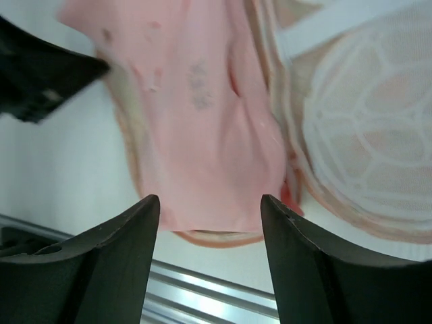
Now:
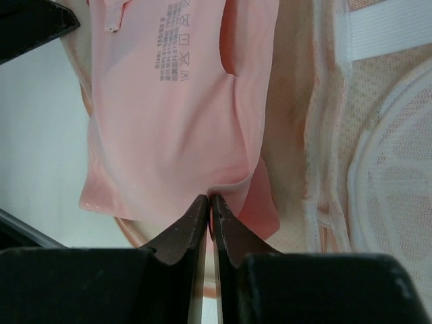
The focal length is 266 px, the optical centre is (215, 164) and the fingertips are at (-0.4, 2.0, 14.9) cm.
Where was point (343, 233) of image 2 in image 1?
[308, 169]
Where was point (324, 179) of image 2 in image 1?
[287, 134]
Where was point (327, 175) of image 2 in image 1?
[288, 131]
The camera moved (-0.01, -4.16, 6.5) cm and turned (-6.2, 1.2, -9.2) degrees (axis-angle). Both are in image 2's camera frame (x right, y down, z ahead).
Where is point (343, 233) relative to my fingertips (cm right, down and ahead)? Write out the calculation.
In image 1: (308, 169)
Lens distortion: small
With the camera's turn undone = (308, 169) rotated by (6.2, -1.2, 9.2) degrees = (302, 155)
Parallax in y = 155 − 233 = -78 px
Pixels from centre = 155 − 164 = -9 px
Depth = (focal length × move down − pixels from centre × move ahead) / parallax = (266 × (-4.16) − (-9) × 6.5) / (-78) = (-1106.56 − (-58.5)) / (-78) = -1048.06 / (-78) = 13.4 cm
Right of the camera = (x − centre x) × depth / focal length = (343 − 215) × 13.4 / 266 = 6.4 cm
Down from the camera = (y − centre y) × depth / focal length = (233 − 164) × 13.4 / 266 = 3.5 cm
From the fingertips = (right, down, depth) − fingertips = (6.4, 3.5, 13.4) − (-0.4, 2.0, 14.9) = (6.8, 1.5, -1.5) cm
If I closed now, would that point be between the fingertips? no
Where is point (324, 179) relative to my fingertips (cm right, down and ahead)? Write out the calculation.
In image 1: (287, 134)
Lens distortion: small
With the camera's turn undone = (287, 134) rotated by (6.2, -1.2, 9.2) degrees = (288, 116)
Parallax in y = 116 − 179 = -63 px
Pixels from centre = 116 − 164 = -48 px
Depth = (focal length × move down − pixels from centre × move ahead) / parallax = (266 × (-4.16) − (-48) × 6.5) / (-63) = (-1106.56 − (-312)) / (-63) = -794.56 / (-63) = 12.6 cm
Right of the camera = (x − centre x) × depth / focal length = (324 − 215) × 12.6 / 266 = 5.2 cm
Down from the camera = (y − centre y) × depth / focal length = (179 − 164) × 12.6 / 266 = 0.7 cm
From the fingertips = (right, down, depth) − fingertips = (5.2, 0.7, 12.6) − (-0.4, 2.0, 14.9) = (5.6, -1.3, -2.3) cm
If I closed now, would that point be between the fingertips? no
